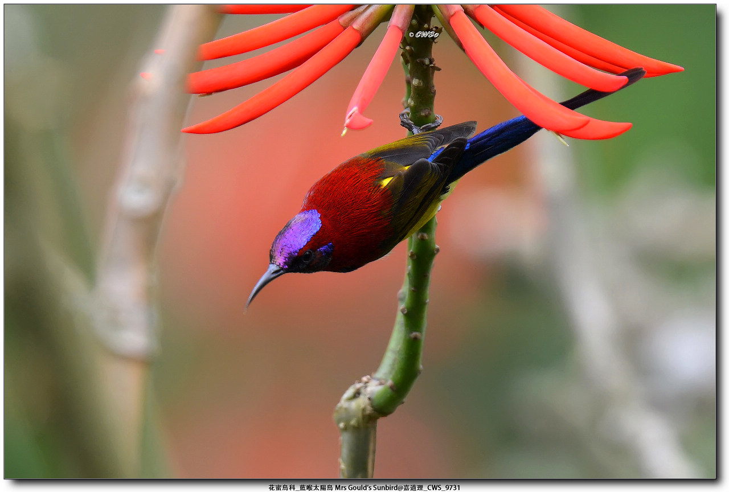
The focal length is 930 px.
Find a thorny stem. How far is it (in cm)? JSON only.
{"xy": [410, 296], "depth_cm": 29.7}
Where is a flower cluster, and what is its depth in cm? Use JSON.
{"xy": [456, 23], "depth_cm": 27.6}
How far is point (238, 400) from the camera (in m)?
0.436
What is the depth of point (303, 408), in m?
0.444
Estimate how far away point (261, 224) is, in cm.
41.3
